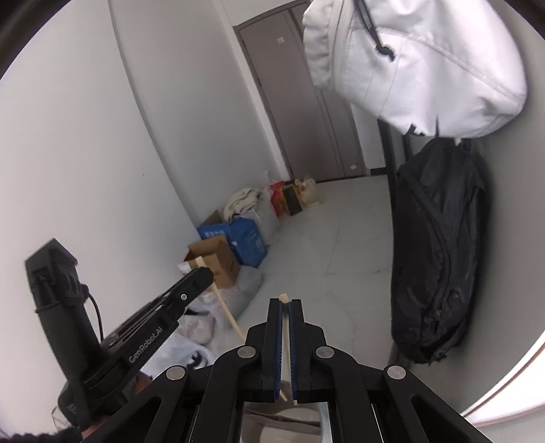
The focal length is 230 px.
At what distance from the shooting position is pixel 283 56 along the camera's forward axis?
1.89 meters

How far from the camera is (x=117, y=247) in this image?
0.93 meters

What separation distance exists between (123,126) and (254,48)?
1.72 metres

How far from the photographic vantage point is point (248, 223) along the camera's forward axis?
1452mm

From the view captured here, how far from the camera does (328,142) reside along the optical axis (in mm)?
2246

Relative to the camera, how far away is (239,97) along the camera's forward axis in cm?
199.9

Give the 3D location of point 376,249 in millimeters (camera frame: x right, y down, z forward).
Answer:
(599, 155, 1221)

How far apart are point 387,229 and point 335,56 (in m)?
1.37

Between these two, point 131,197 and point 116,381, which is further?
point 131,197

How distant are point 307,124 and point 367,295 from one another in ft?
6.05

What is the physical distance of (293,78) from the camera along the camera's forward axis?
2.00 metres

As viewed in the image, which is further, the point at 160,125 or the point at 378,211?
the point at 378,211

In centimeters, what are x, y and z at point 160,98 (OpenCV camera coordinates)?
(-72.3, -80.5, 120.9)

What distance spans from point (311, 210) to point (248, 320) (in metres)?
1.13

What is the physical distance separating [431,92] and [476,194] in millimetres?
155

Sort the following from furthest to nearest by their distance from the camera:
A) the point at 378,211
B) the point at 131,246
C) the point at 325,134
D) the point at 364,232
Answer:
the point at 325,134 → the point at 378,211 → the point at 364,232 → the point at 131,246

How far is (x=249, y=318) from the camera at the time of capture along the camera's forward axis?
1.11 metres

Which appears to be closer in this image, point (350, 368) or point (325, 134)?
point (350, 368)

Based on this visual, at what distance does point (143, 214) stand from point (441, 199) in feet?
4.04

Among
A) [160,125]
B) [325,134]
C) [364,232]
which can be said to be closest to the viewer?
[160,125]

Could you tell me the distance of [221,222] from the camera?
157.8 cm

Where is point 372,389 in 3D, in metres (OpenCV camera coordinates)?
(0.033, 0.055, 0.056)

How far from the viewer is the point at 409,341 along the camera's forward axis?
0.36 metres
